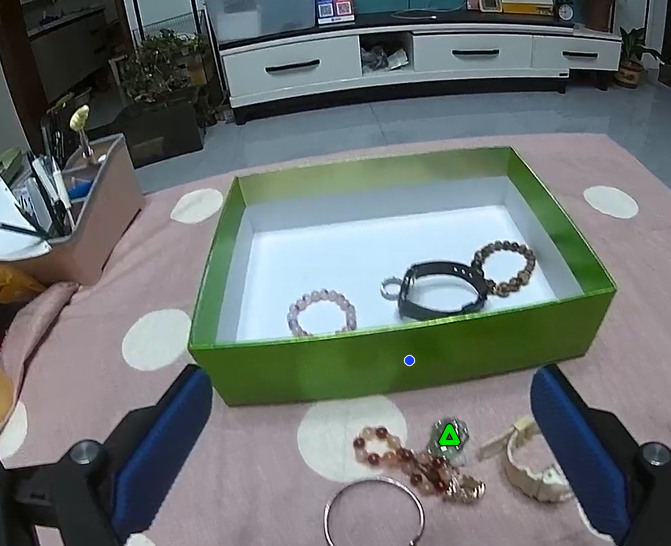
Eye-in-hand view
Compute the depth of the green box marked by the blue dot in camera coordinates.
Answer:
Around 25.2 centimetres.
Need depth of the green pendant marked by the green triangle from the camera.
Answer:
Around 23.7 centimetres.
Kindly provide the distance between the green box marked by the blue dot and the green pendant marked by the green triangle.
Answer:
Around 5.4 centimetres.
